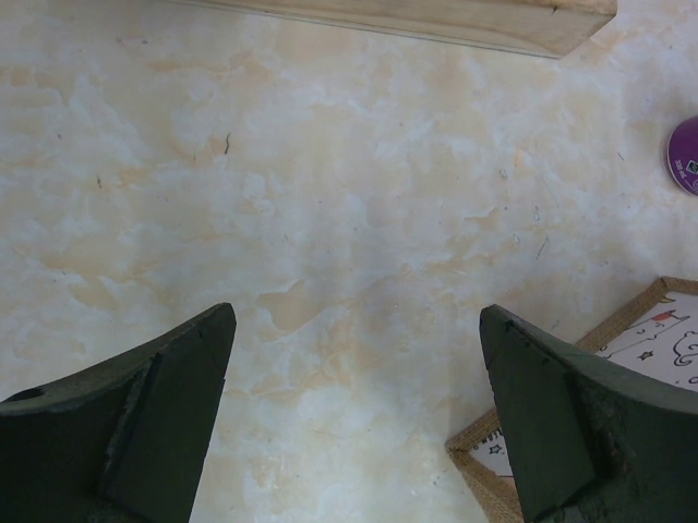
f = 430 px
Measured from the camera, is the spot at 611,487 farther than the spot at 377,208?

Nope

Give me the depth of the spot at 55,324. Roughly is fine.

About 24 cm from the camera.

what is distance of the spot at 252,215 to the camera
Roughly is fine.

I'd say 27 cm.

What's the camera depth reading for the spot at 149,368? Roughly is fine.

Its depth is about 10 cm.

